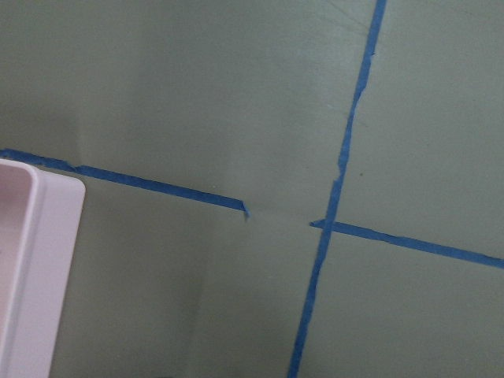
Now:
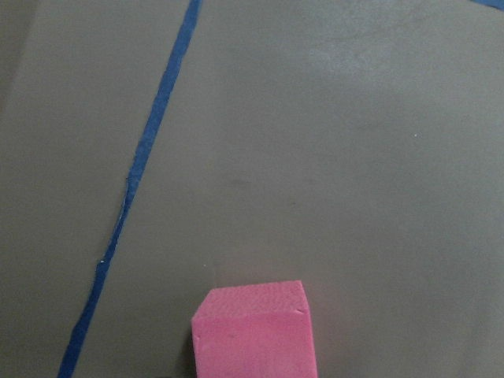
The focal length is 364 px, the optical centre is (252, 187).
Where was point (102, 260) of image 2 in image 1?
out of view
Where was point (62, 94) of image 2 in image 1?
[227, 356]
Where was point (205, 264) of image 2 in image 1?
out of view
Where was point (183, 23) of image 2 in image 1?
[306, 298]
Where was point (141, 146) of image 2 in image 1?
out of view
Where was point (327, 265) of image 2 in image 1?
out of view
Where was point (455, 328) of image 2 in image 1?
out of view
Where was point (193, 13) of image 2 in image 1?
[312, 290]
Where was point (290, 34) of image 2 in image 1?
[379, 298]
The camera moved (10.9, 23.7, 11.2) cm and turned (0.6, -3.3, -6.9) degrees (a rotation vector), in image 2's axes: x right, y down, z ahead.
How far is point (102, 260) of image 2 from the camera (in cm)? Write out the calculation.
Same point in image 1: out of view, so can't triangulate
Depth by eye: about 25.1 cm
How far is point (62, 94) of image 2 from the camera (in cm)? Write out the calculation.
Same point in image 1: (227, 356)
Lens distortion: small
Corrected for the turn = (227, 356) rotated by (-0.6, 3.3, 6.9) degrees = (228, 357)
Shift in y = 357 - 94 = 263 px
Pixels from centre = 357 - 187 = 170 px
Depth = (focal length * move down - pixels from centre * move ahead) / shift = (364 * 23.7 - 170 * 11.2) / 263 = (8626.8 - 1904) / 263 = 6722.8 / 263 = 25.6 cm
